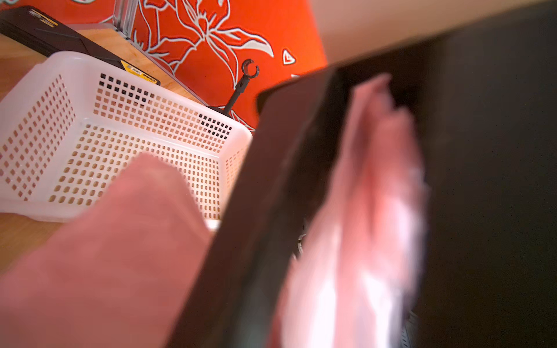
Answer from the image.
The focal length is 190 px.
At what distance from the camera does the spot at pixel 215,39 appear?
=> roughly 58.9 centimetres
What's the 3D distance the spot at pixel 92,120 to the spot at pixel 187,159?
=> roughly 17.5 centimetres
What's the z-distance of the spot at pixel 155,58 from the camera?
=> roughly 65.2 centimetres
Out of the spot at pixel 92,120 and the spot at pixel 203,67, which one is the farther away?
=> the spot at pixel 203,67
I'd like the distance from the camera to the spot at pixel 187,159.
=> roughly 46.1 centimetres
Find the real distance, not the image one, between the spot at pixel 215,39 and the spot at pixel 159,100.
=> roughly 30.9 centimetres
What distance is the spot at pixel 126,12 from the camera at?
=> roughly 57.3 centimetres
